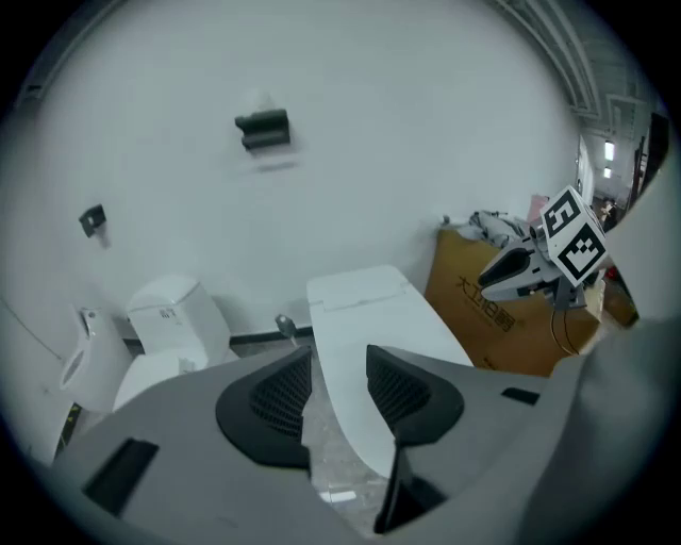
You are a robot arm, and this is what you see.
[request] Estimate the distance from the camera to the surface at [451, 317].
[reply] 30.5 inches
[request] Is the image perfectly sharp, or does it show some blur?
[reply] It shows some blur, such as around the dark fixture on the wall.
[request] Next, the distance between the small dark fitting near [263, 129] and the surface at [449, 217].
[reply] 35.2 inches
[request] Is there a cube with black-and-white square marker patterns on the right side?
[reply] Yes, a white cube with black-and-white marker patterns is on the right.
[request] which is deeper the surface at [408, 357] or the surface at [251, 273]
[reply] The surface at [251, 273]
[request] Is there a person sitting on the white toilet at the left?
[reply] No, nobody is sitting there.
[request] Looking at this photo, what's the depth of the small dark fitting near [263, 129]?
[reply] 17.2 inches
